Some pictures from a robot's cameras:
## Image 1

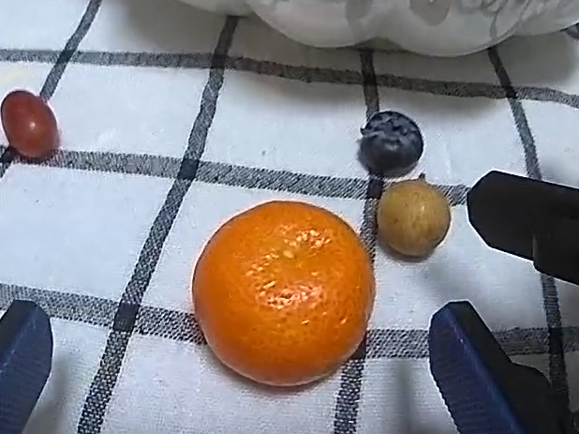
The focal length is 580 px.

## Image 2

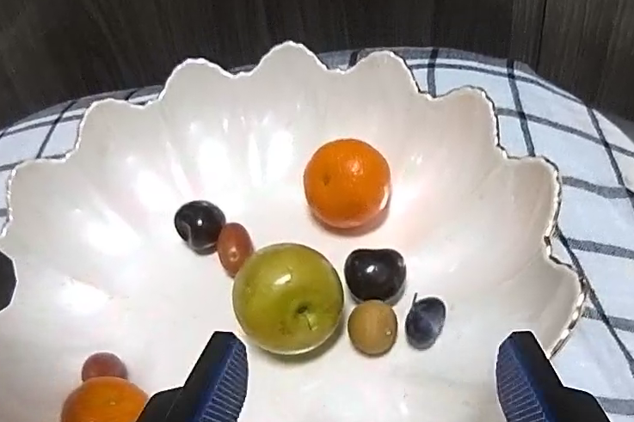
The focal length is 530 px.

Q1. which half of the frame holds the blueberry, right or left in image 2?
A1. Right.

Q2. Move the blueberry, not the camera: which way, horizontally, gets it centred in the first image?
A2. Left.

